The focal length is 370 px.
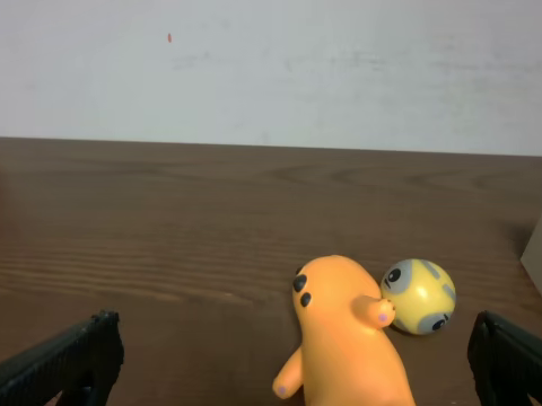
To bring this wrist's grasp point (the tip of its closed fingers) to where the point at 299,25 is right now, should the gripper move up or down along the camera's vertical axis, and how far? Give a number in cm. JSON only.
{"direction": "up", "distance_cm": 28.8}

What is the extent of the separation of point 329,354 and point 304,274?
0.222ft

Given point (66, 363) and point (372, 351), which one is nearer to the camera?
point (66, 363)

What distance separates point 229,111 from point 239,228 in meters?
0.253

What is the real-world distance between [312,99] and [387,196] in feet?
0.667

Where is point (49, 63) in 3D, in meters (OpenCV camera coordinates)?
(-0.340, -0.214, 0.577)

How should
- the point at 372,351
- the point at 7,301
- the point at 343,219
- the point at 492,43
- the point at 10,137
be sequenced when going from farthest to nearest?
the point at 10,137
the point at 492,43
the point at 343,219
the point at 7,301
the point at 372,351

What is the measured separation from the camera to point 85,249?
38.9 cm

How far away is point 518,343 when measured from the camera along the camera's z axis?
0.249 ft

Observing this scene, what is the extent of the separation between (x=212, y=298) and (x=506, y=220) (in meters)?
0.357

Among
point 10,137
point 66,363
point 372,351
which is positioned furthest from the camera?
point 10,137

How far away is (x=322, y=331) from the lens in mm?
229

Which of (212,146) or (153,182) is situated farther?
(212,146)

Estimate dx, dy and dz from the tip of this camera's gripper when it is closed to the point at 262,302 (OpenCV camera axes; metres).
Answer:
(-0.011, 0.054, 0.230)

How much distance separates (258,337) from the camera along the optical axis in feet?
0.962

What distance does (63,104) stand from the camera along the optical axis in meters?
0.612

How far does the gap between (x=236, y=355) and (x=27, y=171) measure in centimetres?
44.4

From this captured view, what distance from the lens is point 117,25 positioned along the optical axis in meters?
0.540

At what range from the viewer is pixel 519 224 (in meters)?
0.420

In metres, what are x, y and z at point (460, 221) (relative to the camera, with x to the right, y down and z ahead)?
(0.228, 0.022, 0.428)

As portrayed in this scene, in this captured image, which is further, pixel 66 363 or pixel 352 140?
pixel 352 140

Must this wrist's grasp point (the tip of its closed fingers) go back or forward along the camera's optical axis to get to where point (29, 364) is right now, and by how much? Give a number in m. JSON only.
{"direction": "back", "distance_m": 0.026}

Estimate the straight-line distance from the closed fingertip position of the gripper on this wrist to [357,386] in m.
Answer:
0.127

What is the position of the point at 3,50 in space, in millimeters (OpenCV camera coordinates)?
(-403, -231, 572)

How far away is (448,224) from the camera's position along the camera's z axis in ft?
1.383

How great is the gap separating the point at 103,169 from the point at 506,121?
0.627 meters

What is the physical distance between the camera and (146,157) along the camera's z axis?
582 millimetres
